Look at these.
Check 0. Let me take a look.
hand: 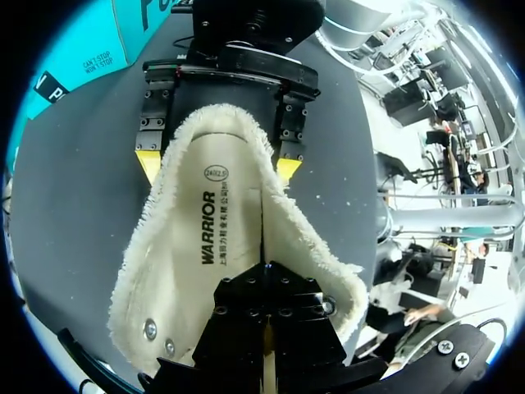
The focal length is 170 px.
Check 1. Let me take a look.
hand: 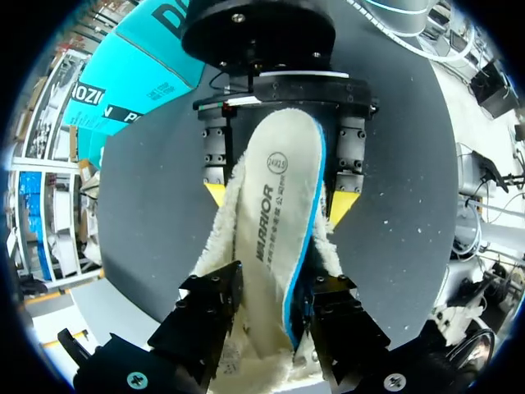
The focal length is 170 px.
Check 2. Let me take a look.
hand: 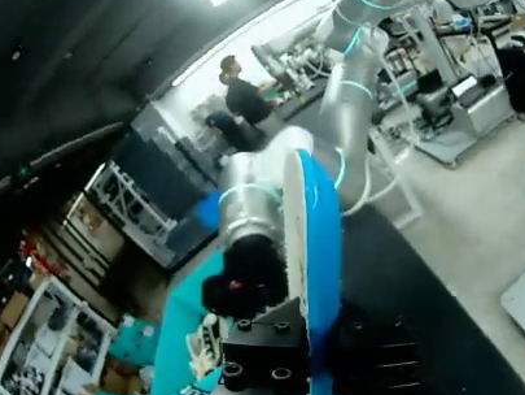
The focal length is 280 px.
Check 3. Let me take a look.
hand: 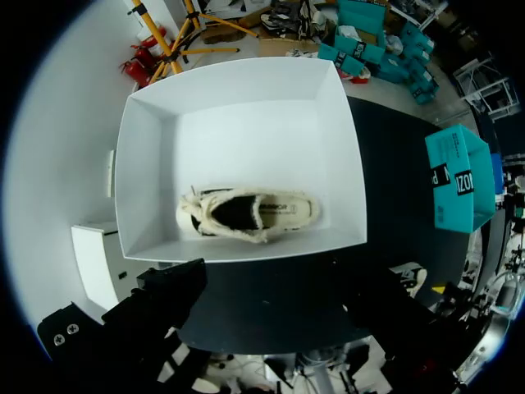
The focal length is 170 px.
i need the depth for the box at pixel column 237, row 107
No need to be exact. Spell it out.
Three hundred thirty-eight millimetres
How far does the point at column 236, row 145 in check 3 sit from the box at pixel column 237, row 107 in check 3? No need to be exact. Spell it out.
Ninety-four millimetres
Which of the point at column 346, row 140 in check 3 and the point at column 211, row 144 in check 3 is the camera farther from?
The point at column 211, row 144 in check 3
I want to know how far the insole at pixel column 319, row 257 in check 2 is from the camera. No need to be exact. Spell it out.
Eighty-eight millimetres
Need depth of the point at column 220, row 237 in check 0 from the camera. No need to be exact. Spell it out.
One hundred seventeen millimetres
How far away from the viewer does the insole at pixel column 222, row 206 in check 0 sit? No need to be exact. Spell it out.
One hundred eighteen millimetres
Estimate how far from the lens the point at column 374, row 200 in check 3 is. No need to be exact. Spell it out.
Three hundred forty-six millimetres
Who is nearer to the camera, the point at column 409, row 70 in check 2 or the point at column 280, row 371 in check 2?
The point at column 280, row 371 in check 2
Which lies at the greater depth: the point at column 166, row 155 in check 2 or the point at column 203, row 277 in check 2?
The point at column 166, row 155 in check 2
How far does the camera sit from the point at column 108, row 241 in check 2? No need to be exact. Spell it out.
Three thousand nine hundred forty-five millimetres
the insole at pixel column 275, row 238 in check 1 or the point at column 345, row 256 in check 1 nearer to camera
The insole at pixel column 275, row 238 in check 1
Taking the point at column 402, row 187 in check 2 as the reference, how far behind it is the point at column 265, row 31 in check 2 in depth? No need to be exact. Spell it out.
Two thousand seven hundred seventy-nine millimetres
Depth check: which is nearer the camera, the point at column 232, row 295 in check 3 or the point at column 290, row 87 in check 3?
The point at column 290, row 87 in check 3
